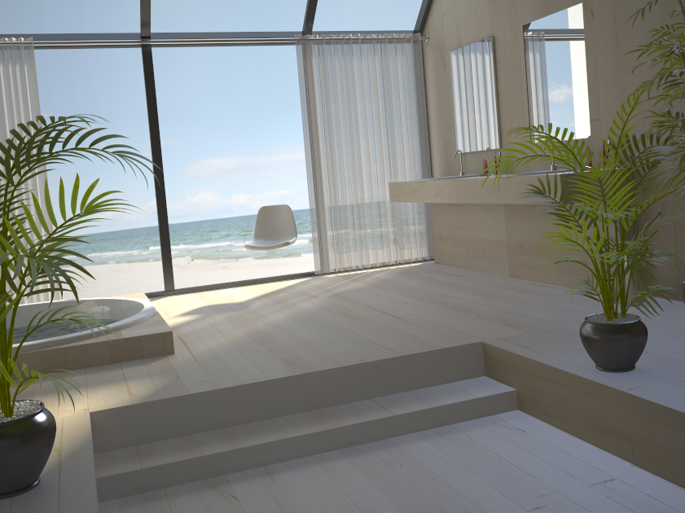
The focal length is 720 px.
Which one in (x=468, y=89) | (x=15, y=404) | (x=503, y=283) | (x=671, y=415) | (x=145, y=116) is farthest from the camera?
(x=145, y=116)

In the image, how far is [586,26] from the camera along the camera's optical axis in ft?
14.8

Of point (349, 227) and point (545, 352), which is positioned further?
point (349, 227)

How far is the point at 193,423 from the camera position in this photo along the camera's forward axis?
310cm

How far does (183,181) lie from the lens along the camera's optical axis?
52.4 ft

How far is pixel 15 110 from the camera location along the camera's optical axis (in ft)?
17.6

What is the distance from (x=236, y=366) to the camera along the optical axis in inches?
138

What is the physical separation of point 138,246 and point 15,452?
558 inches

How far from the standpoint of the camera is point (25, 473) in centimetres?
217

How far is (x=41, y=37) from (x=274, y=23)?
1117cm

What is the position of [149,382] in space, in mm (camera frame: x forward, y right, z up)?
(3337, -884, -575)

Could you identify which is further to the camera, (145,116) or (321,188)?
(145,116)

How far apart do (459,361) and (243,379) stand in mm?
1053

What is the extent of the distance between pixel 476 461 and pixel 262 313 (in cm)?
231

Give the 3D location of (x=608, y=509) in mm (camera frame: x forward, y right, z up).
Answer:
(2362, 850, -808)

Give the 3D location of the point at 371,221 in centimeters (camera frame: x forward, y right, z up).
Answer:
(644, 26, 31)

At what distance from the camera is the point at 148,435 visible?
9.97 ft

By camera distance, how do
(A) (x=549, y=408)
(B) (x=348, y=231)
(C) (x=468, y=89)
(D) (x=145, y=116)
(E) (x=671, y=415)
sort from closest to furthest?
(E) (x=671, y=415) → (A) (x=549, y=408) → (C) (x=468, y=89) → (B) (x=348, y=231) → (D) (x=145, y=116)

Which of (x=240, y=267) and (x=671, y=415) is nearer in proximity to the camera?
(x=671, y=415)

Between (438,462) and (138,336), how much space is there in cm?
176

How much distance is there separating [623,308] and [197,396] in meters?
1.80

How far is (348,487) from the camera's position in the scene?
268cm

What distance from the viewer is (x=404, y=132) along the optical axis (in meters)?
6.50
